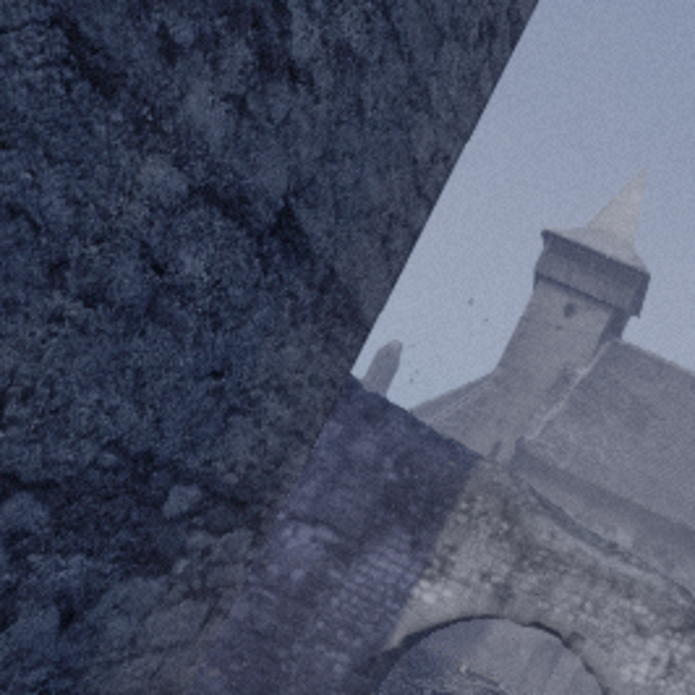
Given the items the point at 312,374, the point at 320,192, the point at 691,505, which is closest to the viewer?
the point at 320,192

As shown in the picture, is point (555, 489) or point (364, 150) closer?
point (364, 150)

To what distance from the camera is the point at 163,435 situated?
9.32 ft

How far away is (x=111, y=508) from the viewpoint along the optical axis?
2.74 metres

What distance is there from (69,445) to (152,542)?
2.36 feet

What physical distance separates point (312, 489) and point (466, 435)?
21245 millimetres

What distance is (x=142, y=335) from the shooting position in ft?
8.38

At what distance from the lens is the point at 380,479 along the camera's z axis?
9451 millimetres

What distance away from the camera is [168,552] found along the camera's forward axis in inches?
125

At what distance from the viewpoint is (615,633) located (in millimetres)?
7994

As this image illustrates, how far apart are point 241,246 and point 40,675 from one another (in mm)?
1475

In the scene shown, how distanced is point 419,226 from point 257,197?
56.2 inches

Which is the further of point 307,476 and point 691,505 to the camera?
point 691,505

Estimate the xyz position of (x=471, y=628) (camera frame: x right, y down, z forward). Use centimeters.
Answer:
(398, 907, 2586)

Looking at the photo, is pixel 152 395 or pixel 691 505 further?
pixel 691 505

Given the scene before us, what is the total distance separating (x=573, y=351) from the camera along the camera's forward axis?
30264mm

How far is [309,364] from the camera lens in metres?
3.60

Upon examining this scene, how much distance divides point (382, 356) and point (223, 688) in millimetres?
43752

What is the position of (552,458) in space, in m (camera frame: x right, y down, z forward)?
(6.68, 3.60, 26.26)

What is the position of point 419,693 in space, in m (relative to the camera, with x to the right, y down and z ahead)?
(1.42, 6.93, 16.06)

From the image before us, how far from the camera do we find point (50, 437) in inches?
93.8

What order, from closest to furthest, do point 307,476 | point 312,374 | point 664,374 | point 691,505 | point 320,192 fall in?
point 320,192 < point 312,374 < point 307,476 < point 691,505 < point 664,374

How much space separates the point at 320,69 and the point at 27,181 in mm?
1123
